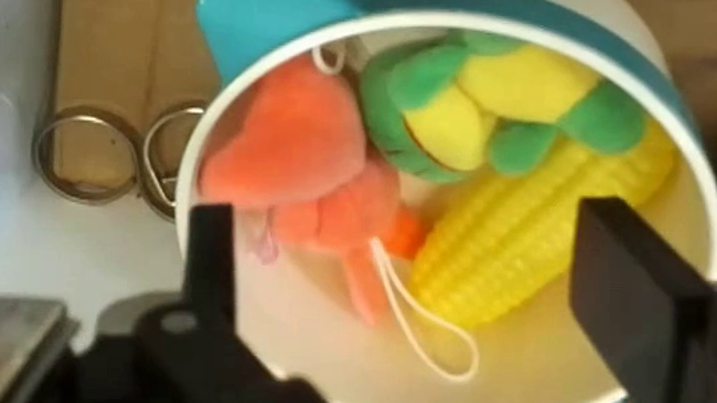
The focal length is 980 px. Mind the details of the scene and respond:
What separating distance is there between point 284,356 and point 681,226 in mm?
102

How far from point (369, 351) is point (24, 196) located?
11.6 cm

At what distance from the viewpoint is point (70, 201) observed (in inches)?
11.79

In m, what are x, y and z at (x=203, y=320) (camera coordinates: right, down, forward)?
(-0.019, 0.014, 0.118)

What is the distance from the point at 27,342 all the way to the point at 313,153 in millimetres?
141

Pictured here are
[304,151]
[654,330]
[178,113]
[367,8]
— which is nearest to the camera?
[654,330]

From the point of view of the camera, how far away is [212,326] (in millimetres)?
117

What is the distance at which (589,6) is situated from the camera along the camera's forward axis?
0.226 meters

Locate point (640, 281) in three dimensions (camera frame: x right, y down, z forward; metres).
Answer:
(0.038, 0.011, 0.141)

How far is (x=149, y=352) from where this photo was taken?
0.370 feet

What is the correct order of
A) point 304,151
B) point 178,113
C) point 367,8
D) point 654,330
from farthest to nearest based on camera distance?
point 178,113, point 304,151, point 367,8, point 654,330

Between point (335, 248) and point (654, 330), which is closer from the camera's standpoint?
point (654, 330)

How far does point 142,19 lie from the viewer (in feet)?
0.905

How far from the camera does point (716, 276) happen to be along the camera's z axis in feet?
0.743

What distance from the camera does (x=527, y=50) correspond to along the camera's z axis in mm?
228

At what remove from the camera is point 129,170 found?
11.83 inches

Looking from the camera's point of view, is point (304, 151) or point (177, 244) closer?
point (304, 151)

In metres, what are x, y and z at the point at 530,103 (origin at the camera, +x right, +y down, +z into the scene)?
(0.040, -0.023, 0.237)

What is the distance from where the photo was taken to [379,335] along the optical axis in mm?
279

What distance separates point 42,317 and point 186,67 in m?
0.171

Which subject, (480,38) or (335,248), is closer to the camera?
(480,38)

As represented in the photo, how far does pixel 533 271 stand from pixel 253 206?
78 mm
